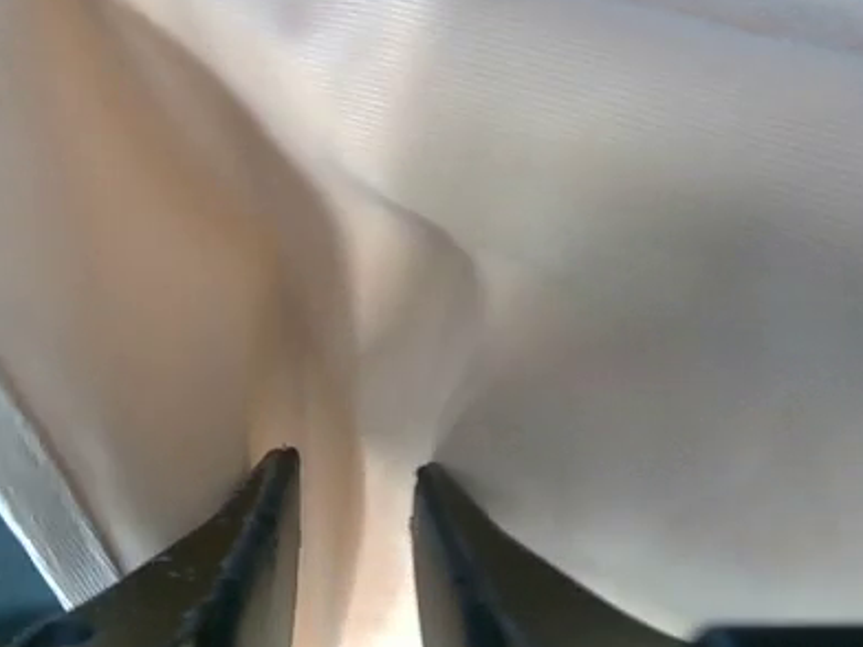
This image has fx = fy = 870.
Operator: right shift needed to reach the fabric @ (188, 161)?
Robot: No.
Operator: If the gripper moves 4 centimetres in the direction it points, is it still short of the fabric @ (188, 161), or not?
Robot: No.
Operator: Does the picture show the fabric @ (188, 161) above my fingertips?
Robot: Yes.
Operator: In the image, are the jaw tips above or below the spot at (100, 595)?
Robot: Above.
